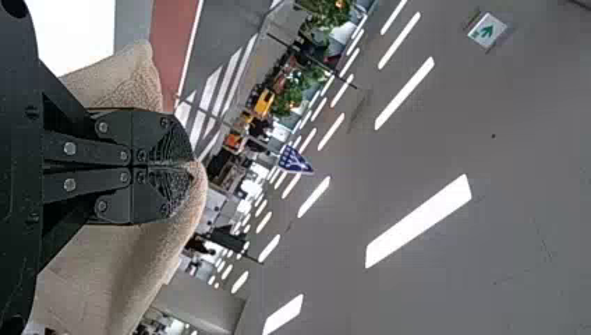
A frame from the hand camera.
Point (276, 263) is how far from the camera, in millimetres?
6403 mm.

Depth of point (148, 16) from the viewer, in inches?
91.3 in.

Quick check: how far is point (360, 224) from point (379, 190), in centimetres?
46.6 cm.

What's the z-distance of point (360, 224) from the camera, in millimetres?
3634 mm.

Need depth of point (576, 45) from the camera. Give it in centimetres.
192.0 cm.

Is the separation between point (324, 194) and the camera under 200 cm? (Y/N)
N.

